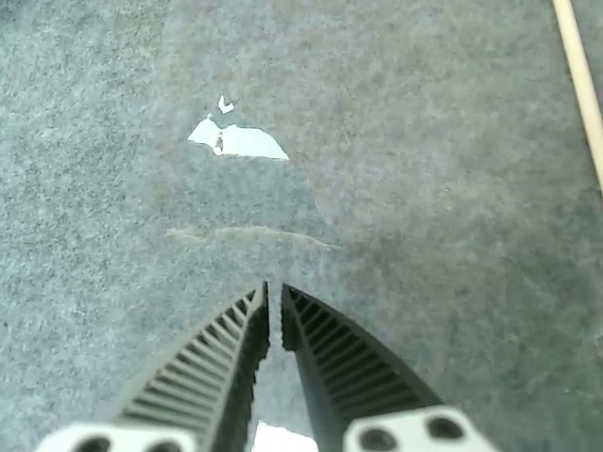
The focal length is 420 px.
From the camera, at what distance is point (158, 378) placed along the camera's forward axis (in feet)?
0.305

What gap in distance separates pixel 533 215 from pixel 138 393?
14.4 centimetres

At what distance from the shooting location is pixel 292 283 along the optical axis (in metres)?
0.176

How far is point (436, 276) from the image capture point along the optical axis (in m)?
0.162

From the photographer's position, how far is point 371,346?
10.3 centimetres

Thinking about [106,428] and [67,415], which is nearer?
[106,428]

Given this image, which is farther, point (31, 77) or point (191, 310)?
point (31, 77)

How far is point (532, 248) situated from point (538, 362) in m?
0.040

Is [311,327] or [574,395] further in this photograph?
[574,395]

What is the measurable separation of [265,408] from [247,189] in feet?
0.302

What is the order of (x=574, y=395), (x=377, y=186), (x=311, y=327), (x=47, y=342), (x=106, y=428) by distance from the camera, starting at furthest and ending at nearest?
(x=47, y=342), (x=377, y=186), (x=574, y=395), (x=311, y=327), (x=106, y=428)

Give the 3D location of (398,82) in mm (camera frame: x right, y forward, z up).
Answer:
(43, 186, 63)

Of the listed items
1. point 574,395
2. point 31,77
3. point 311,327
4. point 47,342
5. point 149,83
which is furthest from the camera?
point 31,77

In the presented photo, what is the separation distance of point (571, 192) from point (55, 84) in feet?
0.867

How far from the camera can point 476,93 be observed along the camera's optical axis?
0.176 meters

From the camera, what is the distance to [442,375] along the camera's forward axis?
0.501ft

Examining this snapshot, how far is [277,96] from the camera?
20.1 centimetres

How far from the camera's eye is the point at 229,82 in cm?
21.1

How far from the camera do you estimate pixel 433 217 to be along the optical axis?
16.7cm

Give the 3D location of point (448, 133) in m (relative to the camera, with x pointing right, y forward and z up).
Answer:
(0.061, 0.175, 0.039)

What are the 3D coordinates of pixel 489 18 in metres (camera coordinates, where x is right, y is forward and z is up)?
(0.081, 0.182, 0.089)

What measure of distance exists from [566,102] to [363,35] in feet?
0.296

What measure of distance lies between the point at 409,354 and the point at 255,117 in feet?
0.409
